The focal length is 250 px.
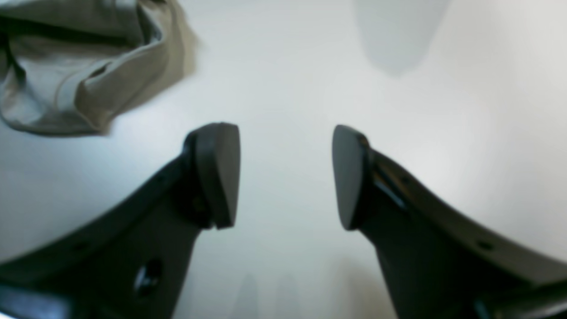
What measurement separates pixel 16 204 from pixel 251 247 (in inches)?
7.57

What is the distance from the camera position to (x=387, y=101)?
24.7 centimetres

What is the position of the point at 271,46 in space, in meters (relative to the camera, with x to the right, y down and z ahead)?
(-0.013, -0.118, 0.261)

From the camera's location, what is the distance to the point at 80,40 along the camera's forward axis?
24.5cm

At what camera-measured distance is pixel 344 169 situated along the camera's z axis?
9.9 centimetres

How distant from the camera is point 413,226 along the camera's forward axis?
65 mm

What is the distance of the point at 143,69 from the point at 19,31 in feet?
0.433

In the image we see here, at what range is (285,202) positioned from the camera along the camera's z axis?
0.211 m

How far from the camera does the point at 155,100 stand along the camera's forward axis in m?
0.234

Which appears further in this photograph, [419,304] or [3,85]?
[3,85]

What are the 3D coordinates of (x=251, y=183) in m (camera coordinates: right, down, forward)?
(-0.027, 0.021, 0.214)

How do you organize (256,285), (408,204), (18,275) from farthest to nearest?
(256,285) > (408,204) > (18,275)

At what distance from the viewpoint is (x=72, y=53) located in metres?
0.241

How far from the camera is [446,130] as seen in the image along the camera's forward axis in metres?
0.241

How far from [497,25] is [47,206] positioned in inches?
19.56

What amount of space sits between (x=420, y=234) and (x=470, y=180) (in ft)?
0.699

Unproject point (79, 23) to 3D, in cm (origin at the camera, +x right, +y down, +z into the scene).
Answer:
(-19.3, -12.9, 23.4)

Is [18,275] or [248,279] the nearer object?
[18,275]

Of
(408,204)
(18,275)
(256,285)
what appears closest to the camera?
(18,275)

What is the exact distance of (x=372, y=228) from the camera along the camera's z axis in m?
0.084

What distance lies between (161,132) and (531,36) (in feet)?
1.406

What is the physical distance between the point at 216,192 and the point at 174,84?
196 mm

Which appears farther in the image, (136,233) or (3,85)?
(3,85)
